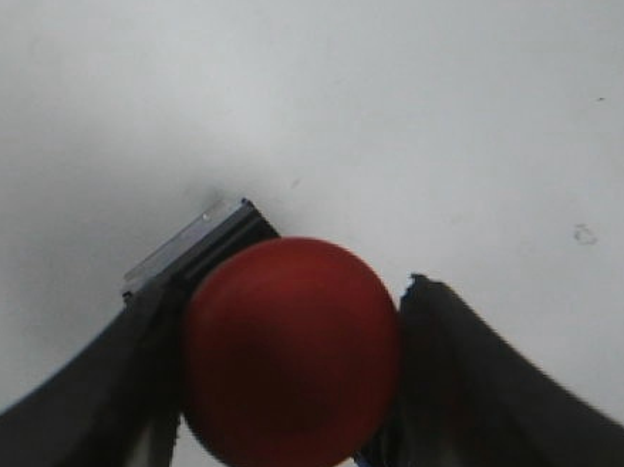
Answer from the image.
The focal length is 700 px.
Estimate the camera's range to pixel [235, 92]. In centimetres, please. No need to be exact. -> 20 centimetres
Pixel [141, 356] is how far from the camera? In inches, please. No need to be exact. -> 4 inches
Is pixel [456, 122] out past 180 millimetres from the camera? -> Yes
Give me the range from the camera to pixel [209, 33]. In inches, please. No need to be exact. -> 8 inches
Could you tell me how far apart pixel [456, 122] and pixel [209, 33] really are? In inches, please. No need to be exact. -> 3 inches
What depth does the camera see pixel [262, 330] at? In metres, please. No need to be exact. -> 0.11 metres
